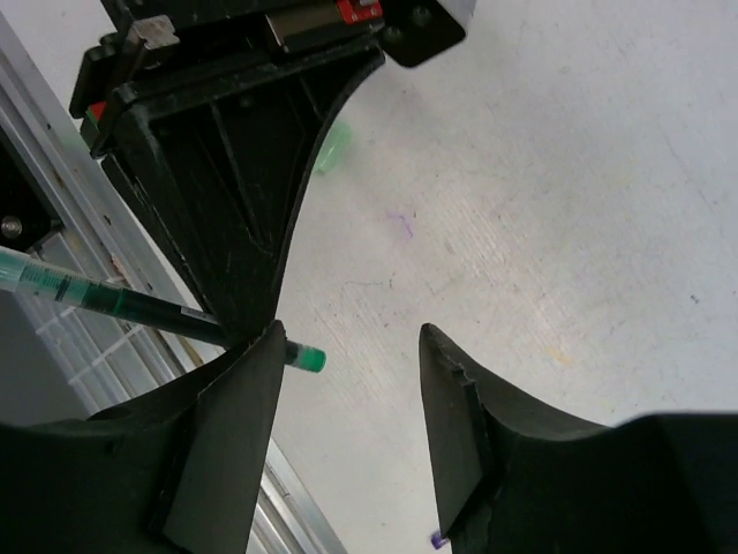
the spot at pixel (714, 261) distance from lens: 32.8 cm.
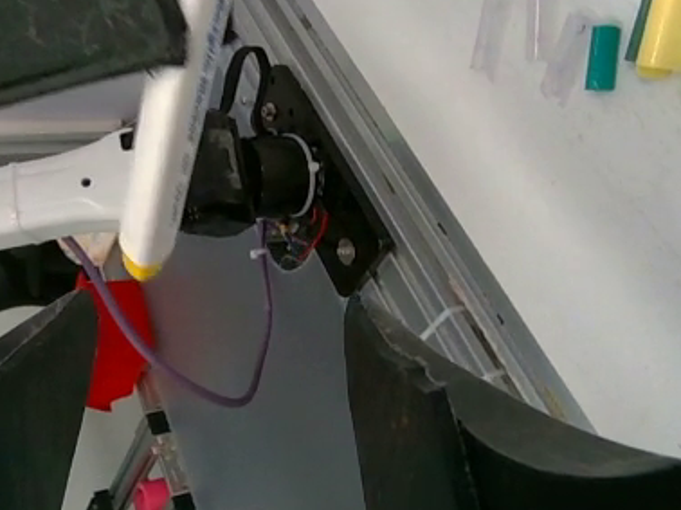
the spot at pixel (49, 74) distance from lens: 13.2 cm.
